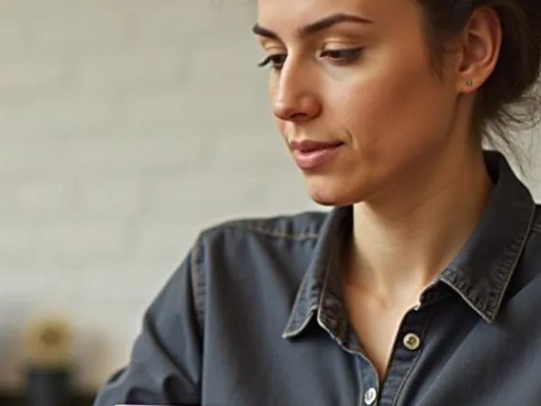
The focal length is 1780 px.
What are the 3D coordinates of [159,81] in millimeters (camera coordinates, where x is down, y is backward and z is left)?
(-231, -3377, 210)

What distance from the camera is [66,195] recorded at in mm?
3475

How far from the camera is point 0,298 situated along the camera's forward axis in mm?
3537

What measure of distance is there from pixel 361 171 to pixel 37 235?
2057mm

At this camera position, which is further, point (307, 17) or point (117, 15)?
point (117, 15)

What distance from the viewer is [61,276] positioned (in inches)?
137

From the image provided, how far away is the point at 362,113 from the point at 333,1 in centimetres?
10

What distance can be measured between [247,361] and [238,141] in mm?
1675

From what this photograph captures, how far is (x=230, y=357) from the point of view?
163 centimetres

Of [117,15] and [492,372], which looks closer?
[492,372]

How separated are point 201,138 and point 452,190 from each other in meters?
1.74

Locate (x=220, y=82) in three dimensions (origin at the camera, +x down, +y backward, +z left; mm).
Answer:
(-223, -3313, 94)

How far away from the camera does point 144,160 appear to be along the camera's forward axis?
133 inches

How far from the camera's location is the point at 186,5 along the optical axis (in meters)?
3.36

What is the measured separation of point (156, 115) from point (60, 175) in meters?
0.25

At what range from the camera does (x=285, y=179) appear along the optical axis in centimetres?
322

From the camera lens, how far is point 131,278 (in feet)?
11.1

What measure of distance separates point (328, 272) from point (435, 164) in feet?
0.44

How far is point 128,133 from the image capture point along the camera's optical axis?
3407mm

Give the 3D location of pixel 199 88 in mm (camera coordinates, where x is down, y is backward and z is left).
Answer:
(-213, -3336, 133)

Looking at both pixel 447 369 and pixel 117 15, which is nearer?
pixel 447 369
